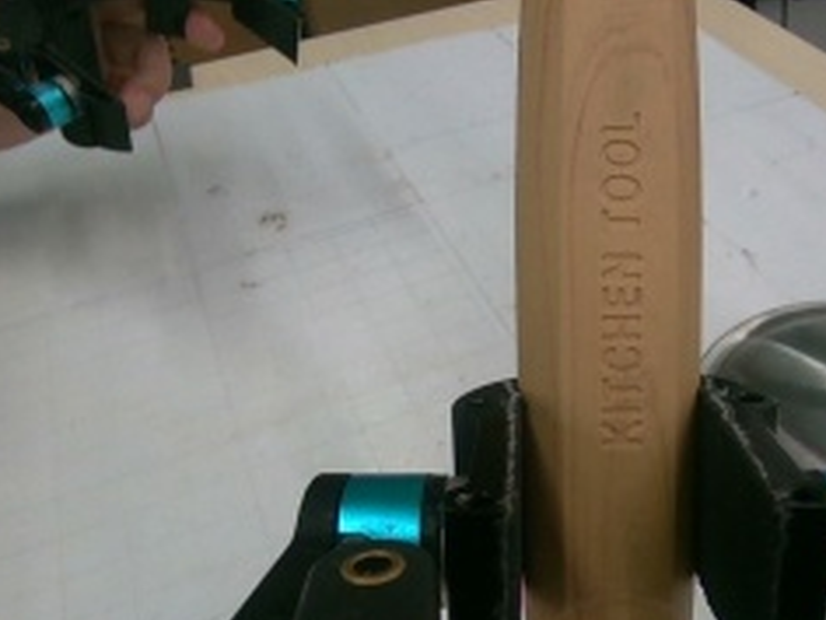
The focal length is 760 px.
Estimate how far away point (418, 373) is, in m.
0.333
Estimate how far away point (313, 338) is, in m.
0.352
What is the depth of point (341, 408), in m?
0.321
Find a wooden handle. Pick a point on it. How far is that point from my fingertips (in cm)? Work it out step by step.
Where the fingertips would meet: at (588, 460), depth ≈ 11.2 cm
Wooden handle: at (607, 61), depth ≈ 8.8 cm
Ahead = object depth − fingertip depth = 8.8 − 11.2 = -2.4 cm
Right of the fingertips ≈ 0.0 cm
Down from the fingertips ≈ -4.8 cm
Total distance = √(ahead² + right² + down²) = √((-2.4)² + 0.0² + (-4.8)²) = 5.4 cm
